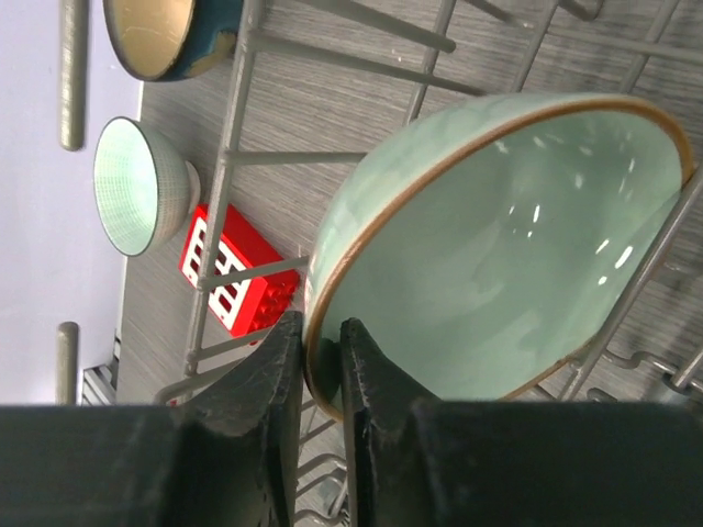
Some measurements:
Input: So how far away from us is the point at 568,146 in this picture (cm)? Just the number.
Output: 14.2
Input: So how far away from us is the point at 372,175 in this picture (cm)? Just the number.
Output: 11.5
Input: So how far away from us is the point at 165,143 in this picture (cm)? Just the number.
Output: 36.3
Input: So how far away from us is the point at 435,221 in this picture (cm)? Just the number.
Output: 15.8
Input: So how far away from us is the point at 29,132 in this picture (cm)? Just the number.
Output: 46.4
